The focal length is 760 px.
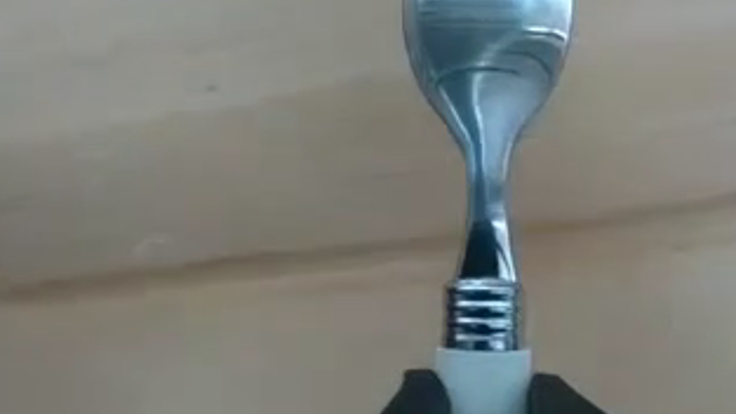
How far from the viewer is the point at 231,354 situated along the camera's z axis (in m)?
0.15

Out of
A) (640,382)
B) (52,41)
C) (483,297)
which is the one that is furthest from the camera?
(52,41)

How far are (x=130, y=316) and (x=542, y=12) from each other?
0.320 ft

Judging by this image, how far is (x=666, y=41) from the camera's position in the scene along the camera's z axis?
0.447 feet

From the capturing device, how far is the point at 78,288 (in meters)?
0.15

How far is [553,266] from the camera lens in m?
0.14

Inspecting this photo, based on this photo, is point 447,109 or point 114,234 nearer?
point 447,109

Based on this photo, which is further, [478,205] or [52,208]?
[52,208]

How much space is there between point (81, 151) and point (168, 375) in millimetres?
47

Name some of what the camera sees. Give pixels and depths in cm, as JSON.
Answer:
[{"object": "white-handled fork", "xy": [483, 196], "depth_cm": 10.3}]

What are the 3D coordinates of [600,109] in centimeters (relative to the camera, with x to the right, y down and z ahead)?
(4.2, -1.8, 13.8)

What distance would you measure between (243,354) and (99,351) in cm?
2.9

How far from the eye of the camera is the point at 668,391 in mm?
134

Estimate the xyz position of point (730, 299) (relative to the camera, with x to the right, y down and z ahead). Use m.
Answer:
(0.066, 0.017, 0.133)

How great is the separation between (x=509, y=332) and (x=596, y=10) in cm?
6.9

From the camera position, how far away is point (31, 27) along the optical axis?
157 mm

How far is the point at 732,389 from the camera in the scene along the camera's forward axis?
13.2cm

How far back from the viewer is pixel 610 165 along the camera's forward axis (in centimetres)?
13.7
